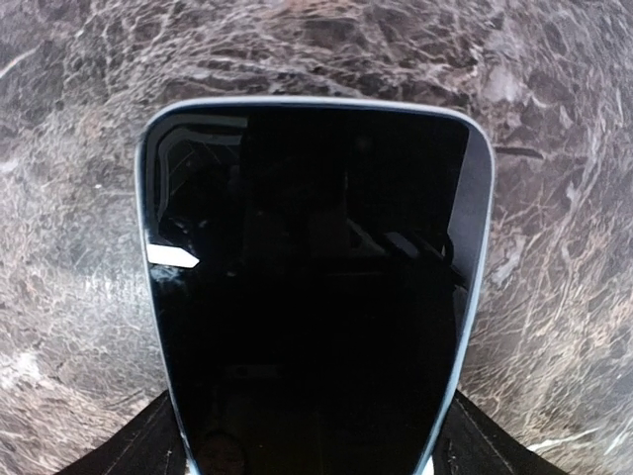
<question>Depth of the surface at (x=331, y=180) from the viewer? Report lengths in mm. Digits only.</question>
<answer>73</answer>
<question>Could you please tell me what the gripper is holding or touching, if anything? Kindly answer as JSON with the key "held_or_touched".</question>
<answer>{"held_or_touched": "a glossy black phone-like object with a pale blue rim"}</answer>
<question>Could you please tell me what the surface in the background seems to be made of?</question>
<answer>It seems to be made of marble or a similar veined stone.</answer>
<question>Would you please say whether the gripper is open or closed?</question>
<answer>The gripper is at least partly open, with its fingers apart.</answer>
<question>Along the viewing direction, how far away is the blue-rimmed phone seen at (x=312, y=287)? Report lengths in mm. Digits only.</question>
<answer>77</answer>
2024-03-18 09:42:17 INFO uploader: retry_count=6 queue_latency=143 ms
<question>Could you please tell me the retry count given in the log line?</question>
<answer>The retry count is 6.</answer>
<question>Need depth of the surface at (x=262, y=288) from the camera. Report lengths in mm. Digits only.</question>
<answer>77</answer>
